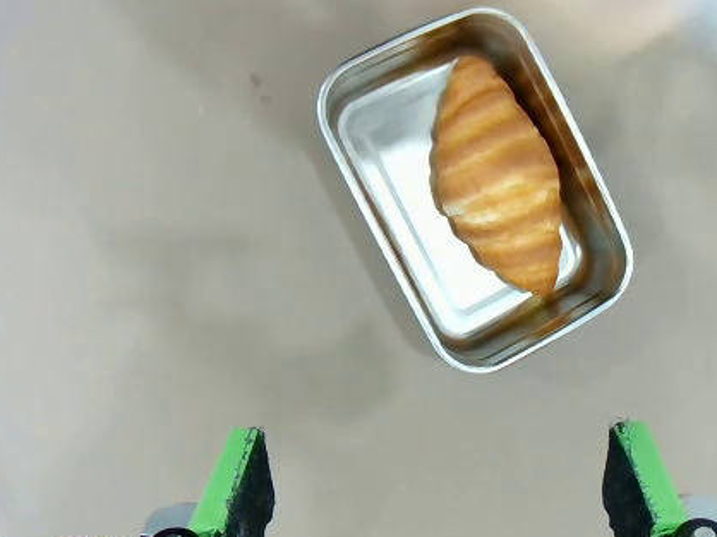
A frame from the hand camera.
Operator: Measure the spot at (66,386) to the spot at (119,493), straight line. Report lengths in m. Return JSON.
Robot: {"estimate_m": 0.078}
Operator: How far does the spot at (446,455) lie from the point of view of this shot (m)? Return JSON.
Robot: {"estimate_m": 0.385}
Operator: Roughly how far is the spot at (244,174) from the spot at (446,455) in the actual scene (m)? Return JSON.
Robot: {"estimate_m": 0.217}
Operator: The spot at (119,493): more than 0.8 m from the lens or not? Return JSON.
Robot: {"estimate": false}
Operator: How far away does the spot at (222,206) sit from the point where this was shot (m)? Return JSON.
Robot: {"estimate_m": 0.370}
